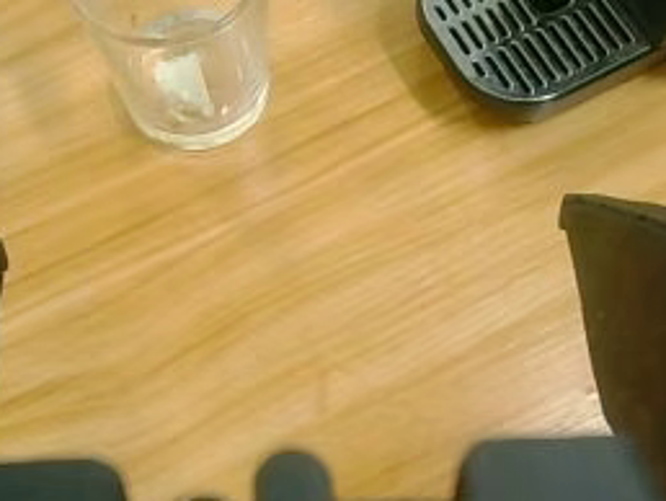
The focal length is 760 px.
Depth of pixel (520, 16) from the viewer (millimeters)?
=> 335 millimeters
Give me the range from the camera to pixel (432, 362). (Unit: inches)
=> 12.0 inches
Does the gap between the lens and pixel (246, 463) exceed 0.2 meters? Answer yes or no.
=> yes
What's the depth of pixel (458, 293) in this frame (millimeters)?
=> 316 millimeters
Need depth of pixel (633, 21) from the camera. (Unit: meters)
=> 0.335 meters
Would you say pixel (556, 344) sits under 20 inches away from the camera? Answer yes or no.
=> yes
